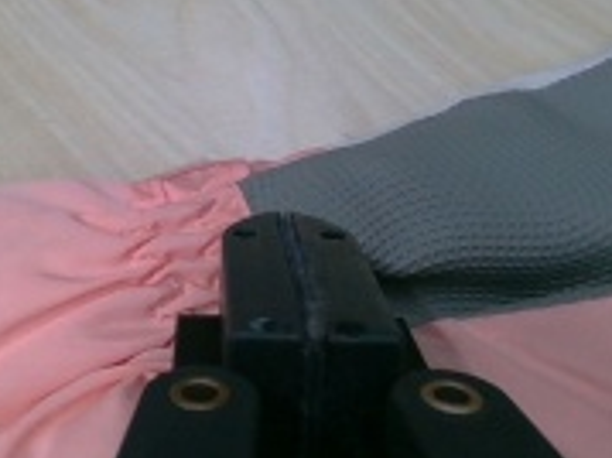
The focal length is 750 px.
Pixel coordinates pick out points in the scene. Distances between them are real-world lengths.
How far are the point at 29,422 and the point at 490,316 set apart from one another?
0.078 metres

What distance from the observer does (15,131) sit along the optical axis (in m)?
0.170

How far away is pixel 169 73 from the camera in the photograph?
17.9cm

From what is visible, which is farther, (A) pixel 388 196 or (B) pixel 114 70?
(B) pixel 114 70

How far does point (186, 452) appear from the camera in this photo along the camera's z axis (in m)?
0.064

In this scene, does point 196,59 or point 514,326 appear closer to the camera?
point 514,326

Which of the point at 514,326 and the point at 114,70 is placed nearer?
the point at 514,326

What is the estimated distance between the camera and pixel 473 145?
153mm

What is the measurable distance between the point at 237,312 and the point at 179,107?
0.330ft

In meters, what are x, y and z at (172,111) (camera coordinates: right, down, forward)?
(-0.032, -0.028, 0.174)

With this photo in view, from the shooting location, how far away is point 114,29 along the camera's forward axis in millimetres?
184

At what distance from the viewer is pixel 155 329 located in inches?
4.49

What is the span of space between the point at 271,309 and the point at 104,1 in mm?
133

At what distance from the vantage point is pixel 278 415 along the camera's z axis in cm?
8.1

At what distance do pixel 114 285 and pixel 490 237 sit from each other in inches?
2.50

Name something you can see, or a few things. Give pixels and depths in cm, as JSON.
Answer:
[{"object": "grey palm", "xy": [548, 189], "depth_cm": 14.2}, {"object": "pink fabric", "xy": [35, 305], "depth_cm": 11.4}]

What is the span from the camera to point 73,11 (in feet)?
0.611

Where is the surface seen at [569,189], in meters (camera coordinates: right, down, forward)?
(0.047, -0.007, 0.142)
